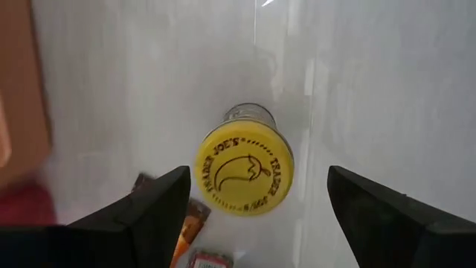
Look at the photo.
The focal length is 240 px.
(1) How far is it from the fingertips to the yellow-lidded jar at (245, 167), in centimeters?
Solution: approximately 0.9cm
